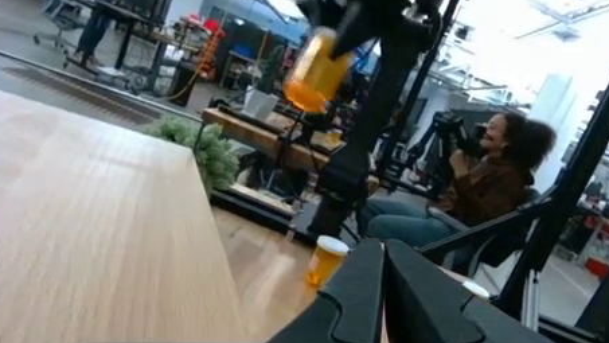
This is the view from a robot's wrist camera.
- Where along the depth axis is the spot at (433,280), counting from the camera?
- It's 7.7cm away.
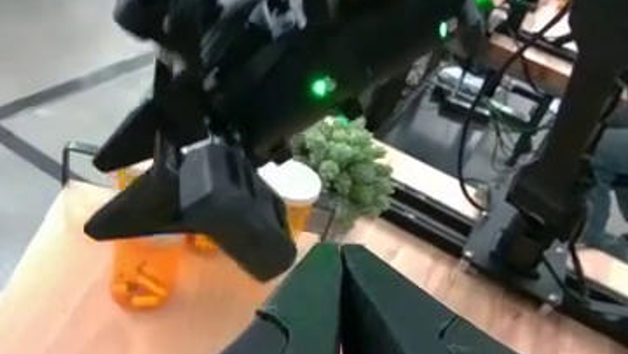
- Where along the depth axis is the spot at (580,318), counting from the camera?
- It's 68.4cm away.
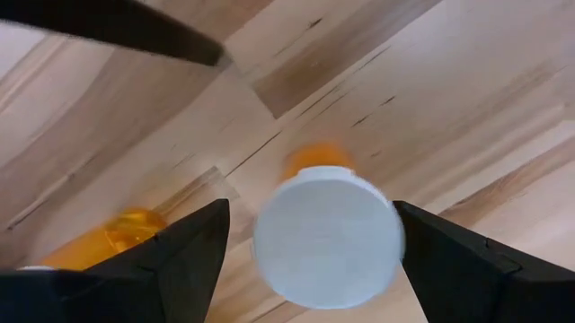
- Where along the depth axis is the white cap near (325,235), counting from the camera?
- It's 9.0cm away.
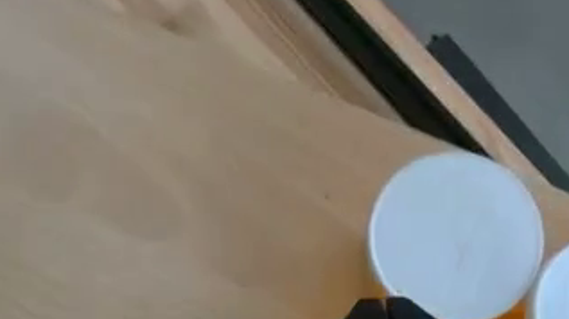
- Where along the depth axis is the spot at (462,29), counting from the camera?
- It's 128.3cm away.
